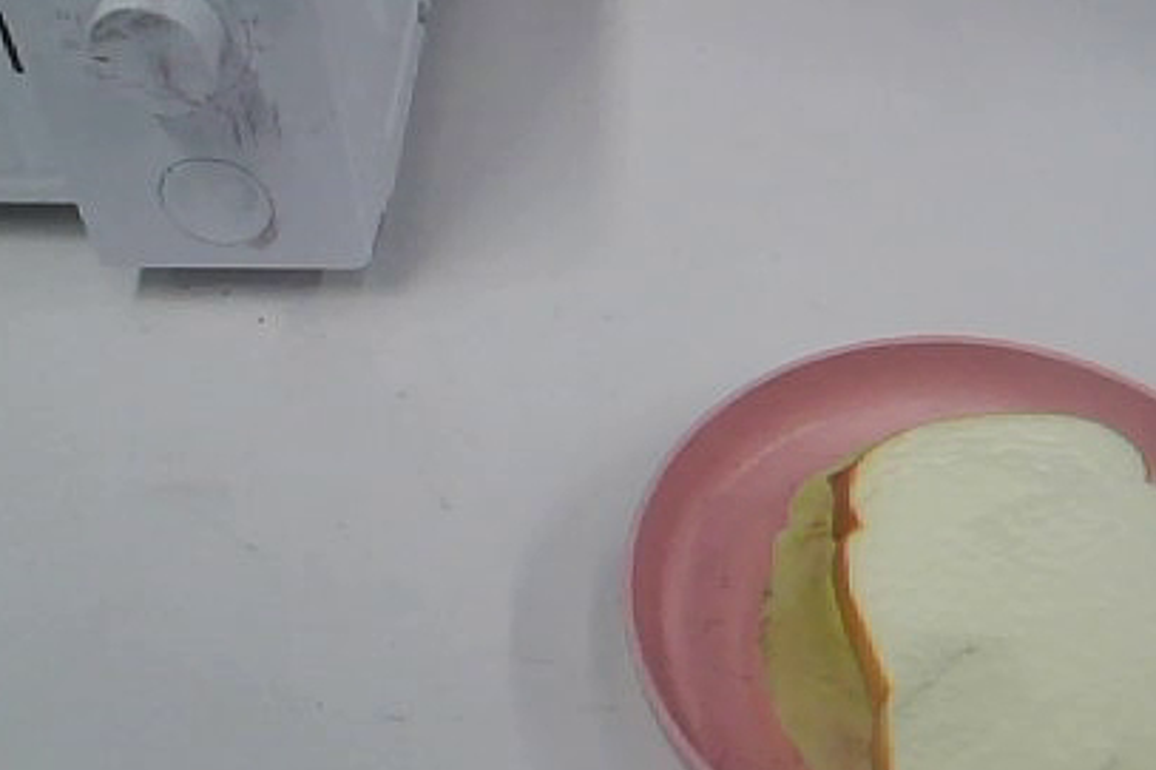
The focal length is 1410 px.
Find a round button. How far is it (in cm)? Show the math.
Pixel: (217, 203)
Opposite edges: (163, 201), (271, 201)
Size in pixels = 271 - 163 = 108 px
Actual size ~ 3.5 cm
Distance = focal length * actual size / size in pixels = 1410 * 3.5 / 108 = 45.7 cm
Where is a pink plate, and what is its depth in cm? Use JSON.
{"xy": [714, 510], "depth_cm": 45.1}
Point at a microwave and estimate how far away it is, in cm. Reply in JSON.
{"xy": [191, 75], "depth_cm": 42.6}
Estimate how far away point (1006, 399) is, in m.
0.481
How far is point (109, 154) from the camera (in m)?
0.465
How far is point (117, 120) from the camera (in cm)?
45.5
